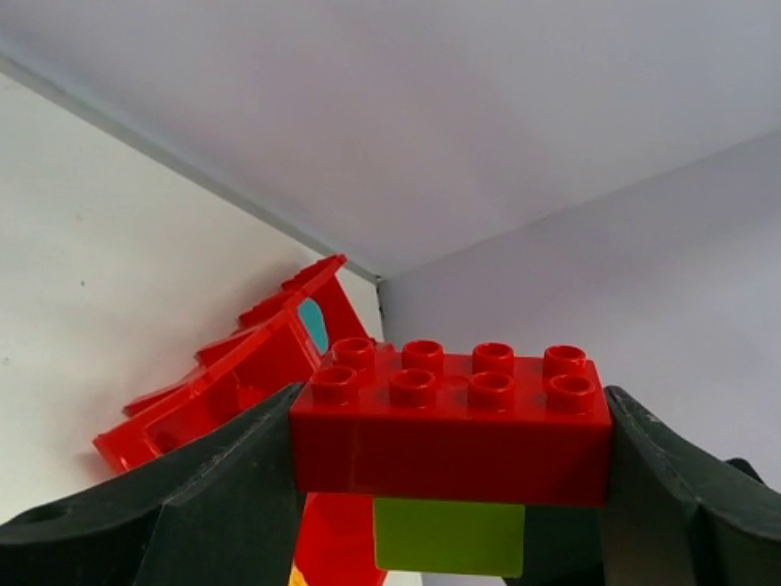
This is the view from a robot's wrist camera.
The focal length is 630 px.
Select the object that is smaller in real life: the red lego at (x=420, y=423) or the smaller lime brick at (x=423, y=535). the smaller lime brick
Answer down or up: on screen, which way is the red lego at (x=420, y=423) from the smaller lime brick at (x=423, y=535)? up
